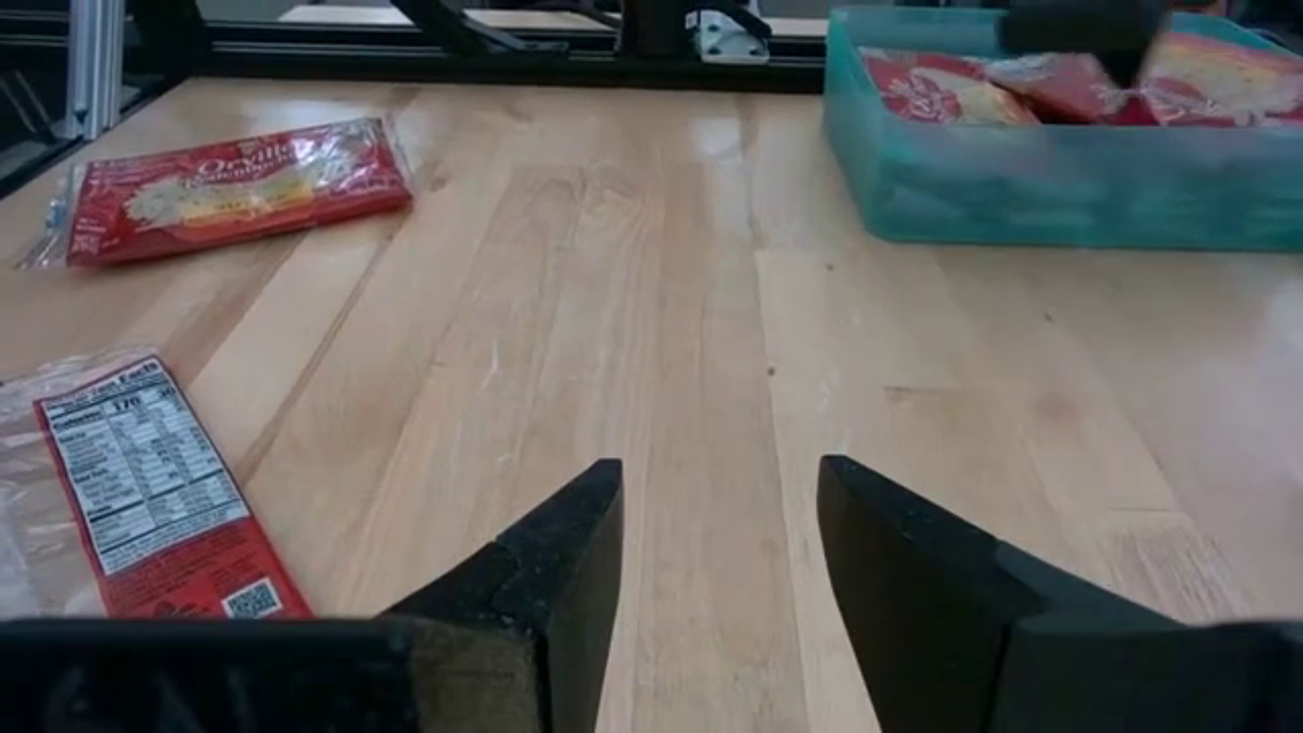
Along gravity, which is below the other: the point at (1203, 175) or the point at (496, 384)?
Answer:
the point at (496, 384)
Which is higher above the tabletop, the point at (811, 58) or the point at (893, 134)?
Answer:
the point at (893, 134)
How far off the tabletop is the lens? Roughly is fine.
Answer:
19 centimetres
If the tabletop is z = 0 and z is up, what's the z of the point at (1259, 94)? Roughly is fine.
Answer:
6 centimetres
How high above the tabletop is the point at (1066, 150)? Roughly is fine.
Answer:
6 centimetres
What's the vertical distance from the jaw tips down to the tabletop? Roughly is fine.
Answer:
10 centimetres
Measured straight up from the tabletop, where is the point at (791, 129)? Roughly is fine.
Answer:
0 centimetres
